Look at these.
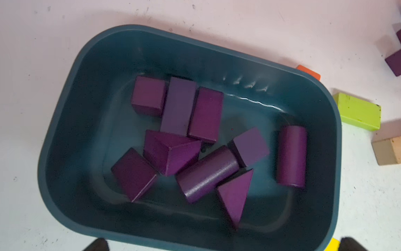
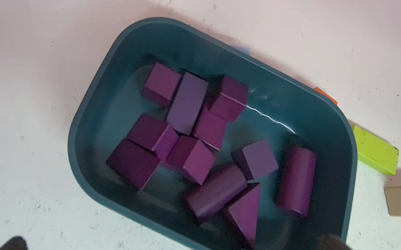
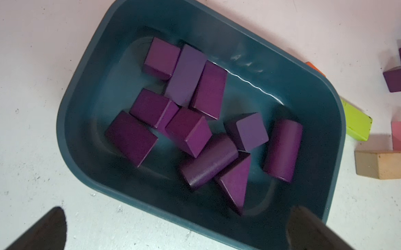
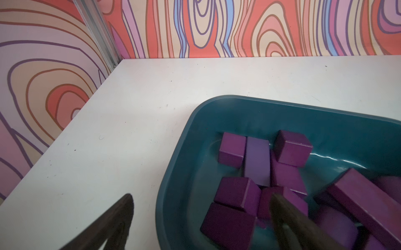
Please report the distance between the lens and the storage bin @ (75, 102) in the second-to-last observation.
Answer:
approx. 17.0 cm
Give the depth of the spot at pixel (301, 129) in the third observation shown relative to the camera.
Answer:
approx. 26.8 cm
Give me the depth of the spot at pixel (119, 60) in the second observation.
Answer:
approx. 26.9 cm
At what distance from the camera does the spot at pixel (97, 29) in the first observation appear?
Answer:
approx. 28.0 cm
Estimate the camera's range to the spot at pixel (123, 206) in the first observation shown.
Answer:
approx. 23.7 cm
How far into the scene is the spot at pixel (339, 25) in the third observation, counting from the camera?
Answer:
approx. 33.3 cm
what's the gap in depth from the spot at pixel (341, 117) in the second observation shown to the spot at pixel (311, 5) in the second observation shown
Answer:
approx. 11.1 cm
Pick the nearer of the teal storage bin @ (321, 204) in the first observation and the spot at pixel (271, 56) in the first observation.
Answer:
the teal storage bin @ (321, 204) in the first observation
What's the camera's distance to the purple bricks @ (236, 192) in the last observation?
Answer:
approx. 14.4 cm
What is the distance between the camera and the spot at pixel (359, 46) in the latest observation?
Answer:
approx. 38.5 cm
